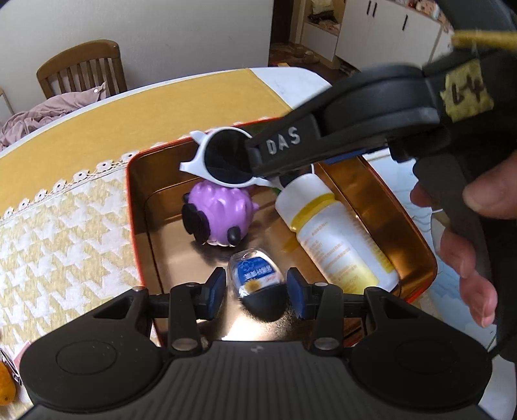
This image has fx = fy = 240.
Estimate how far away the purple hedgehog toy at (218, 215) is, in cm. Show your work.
Real size ≈ 5.2 cm
Endpoints: (182, 207), (250, 222)
Size in the image = √((250 - 182)² + (222 - 207)²) = 70 px
Depth = focal length × real size / size in the image = 240 × 5.2 / 70 = 17.8 cm
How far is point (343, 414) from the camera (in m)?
0.04
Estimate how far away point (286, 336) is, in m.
0.17
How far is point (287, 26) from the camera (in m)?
2.25
